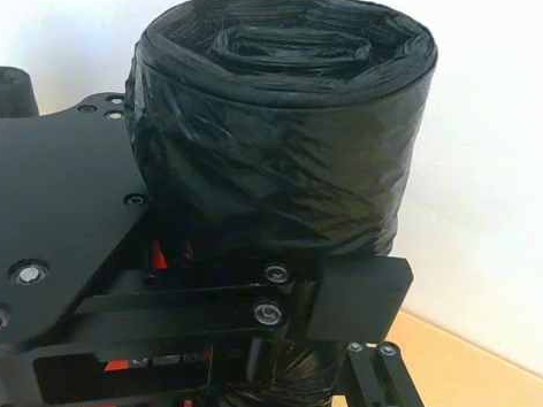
The point at (x=79, y=274) sits 8.3 centimetres from the camera.
Along the camera's viewing axis, the point at (x=44, y=90) is 39.6 centimetres out.
The estimated depth of the point at (x=270, y=177) from the camera is 8.2 centimetres.
From the lens, the point at (x=438, y=76) is about 21.9 centimetres away.
